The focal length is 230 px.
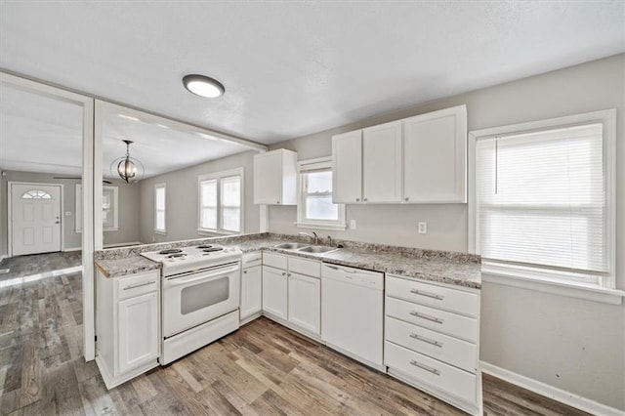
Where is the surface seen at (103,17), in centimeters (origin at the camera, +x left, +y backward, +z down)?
(114, -126, -104)

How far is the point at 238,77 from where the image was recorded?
188 centimetres

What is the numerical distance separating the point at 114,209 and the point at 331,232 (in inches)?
324

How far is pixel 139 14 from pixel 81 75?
1055mm

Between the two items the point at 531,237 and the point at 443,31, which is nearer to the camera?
the point at 443,31

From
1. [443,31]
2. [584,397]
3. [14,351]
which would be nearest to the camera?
[443,31]

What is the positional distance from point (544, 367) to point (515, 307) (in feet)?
1.45

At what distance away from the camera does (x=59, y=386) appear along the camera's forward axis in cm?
179

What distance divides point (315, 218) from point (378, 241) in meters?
0.97

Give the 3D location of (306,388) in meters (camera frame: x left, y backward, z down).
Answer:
(0.05, -1.81, 1.40)

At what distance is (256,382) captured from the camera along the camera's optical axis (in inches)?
73.6

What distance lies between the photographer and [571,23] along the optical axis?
133cm

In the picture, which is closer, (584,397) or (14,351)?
(584,397)

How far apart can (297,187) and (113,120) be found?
2409 millimetres

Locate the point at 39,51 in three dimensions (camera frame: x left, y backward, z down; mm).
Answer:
(1813, -1546, -1041)

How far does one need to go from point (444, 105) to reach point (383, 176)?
87 centimetres

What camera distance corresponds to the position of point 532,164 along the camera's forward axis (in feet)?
6.06

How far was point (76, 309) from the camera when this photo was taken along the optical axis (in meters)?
3.07

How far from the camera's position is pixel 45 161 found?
198 inches

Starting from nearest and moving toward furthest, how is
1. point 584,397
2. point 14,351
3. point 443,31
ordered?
point 443,31 < point 584,397 < point 14,351

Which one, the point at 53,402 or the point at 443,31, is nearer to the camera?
the point at 443,31

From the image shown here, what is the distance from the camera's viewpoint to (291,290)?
2.62 m

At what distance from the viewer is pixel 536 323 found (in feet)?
5.89
